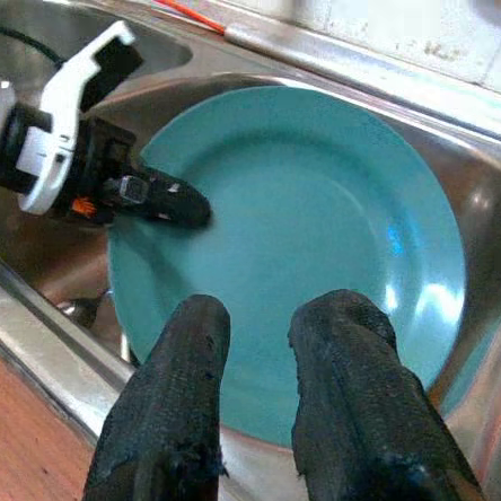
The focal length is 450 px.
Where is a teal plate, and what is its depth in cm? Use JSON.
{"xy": [327, 203], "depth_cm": 31.3}
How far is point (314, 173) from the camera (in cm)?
31.6
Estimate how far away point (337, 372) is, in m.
0.071
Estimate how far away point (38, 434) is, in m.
0.173
